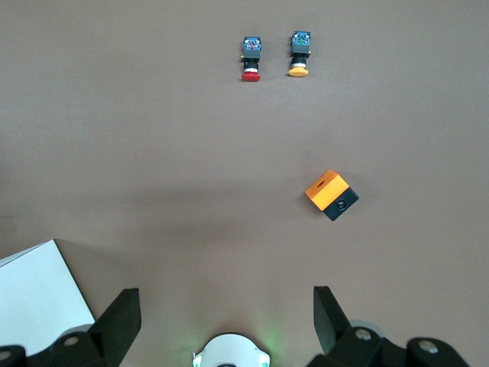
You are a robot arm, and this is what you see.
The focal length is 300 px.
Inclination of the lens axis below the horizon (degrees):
79
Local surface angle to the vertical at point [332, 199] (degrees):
89
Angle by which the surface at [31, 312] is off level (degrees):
85
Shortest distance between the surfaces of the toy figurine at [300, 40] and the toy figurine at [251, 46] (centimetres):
5.8
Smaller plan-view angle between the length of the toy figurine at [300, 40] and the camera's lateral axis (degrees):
89
